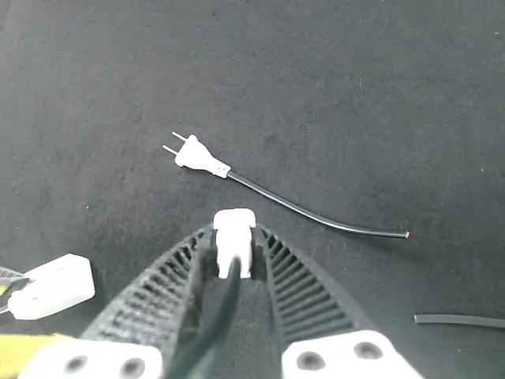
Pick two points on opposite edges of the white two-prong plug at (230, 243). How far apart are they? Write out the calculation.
Physical span ≈ 1.2 cm
Endpoints: (215, 243), (251, 243)
Span in the image = 251 - 215 = 36 px
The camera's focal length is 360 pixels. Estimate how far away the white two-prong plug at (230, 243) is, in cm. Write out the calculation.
Depth = focal length * physical span / span in the image = 360 * 1.2 / 36 = 12.0 cm
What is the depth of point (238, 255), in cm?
12.4
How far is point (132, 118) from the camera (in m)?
0.293
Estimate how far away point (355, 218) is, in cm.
23.4
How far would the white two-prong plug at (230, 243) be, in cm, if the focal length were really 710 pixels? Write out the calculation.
Depth = focal length * physical span / span in the image = 710 * 1.2 / 36 = 23.7 cm
